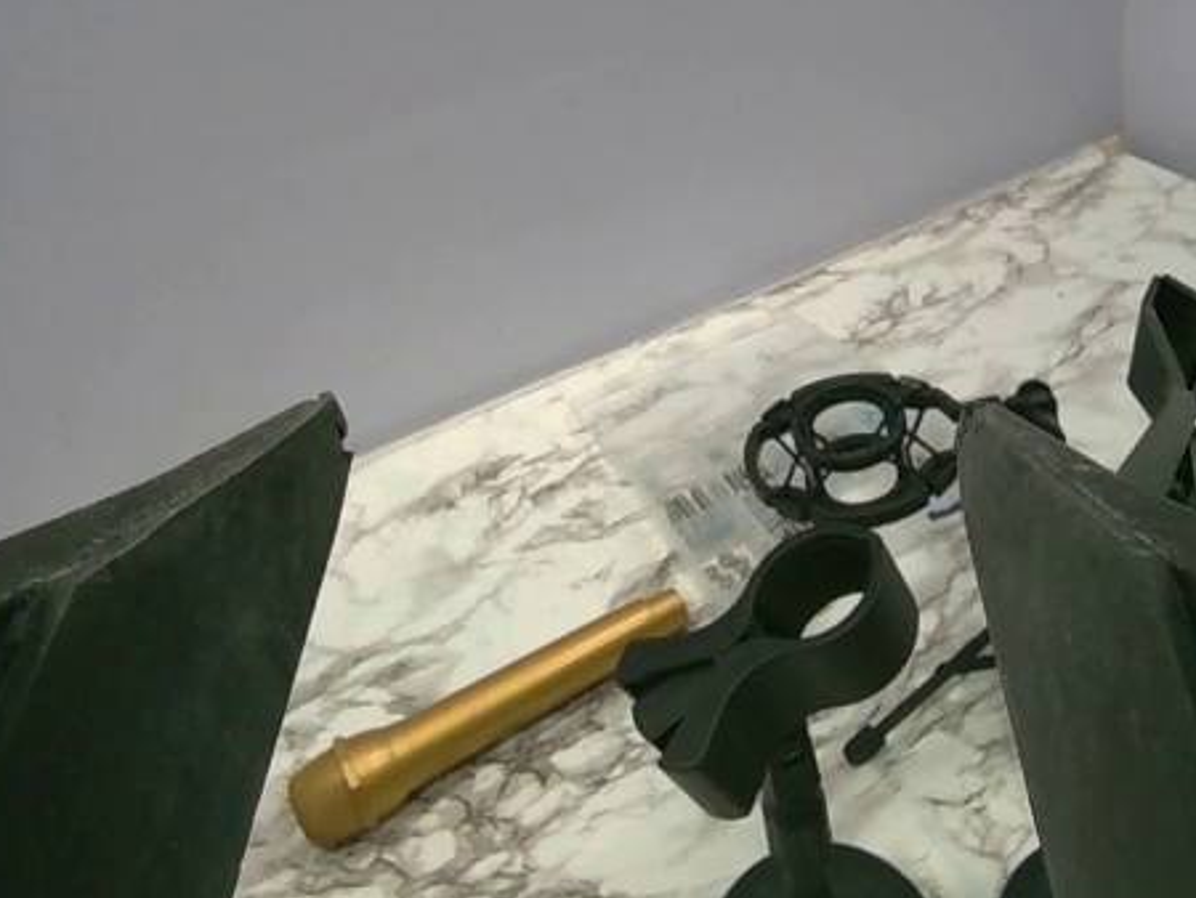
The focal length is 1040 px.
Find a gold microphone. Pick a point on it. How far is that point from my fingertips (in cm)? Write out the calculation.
Where the fingertips would meet: at (650, 428), depth ≈ 14.9 cm
Gold microphone: at (360, 782), depth ≈ 52.8 cm
Ahead = object depth − fingertip depth = 52.8 − 14.9 = 37.9 cm
Right of the fingertips ≈ -16.5 cm
Down from the fingertips ≈ 23.0 cm
Straight-line distance = √(ahead² + right² + down²) = √(37.9² + (-16.5)² + 23.0²) = 47.3 cm
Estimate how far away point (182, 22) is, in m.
0.639
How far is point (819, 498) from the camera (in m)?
0.465
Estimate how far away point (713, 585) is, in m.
0.648
